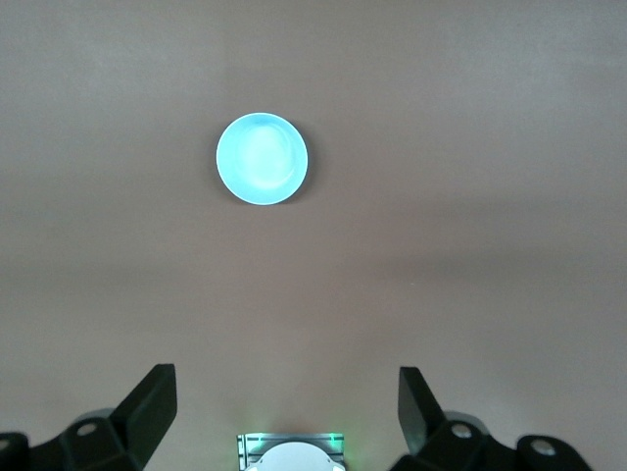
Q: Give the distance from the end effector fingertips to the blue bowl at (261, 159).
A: 41.8 centimeters away.
